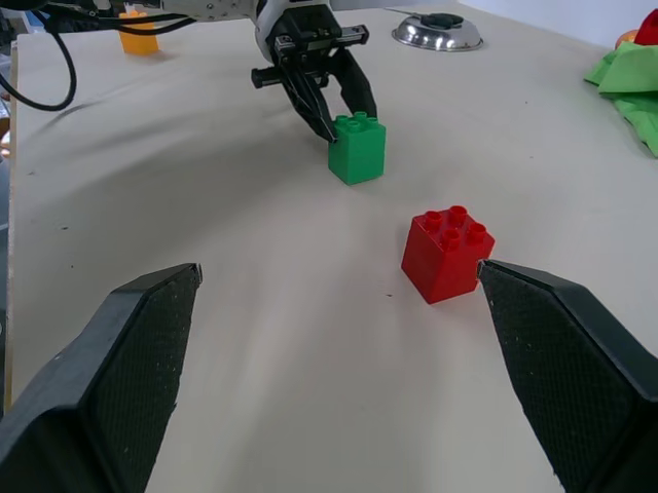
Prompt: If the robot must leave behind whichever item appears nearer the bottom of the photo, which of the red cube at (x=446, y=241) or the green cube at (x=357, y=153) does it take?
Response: the green cube

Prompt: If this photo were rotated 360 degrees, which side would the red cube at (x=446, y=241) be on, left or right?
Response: right

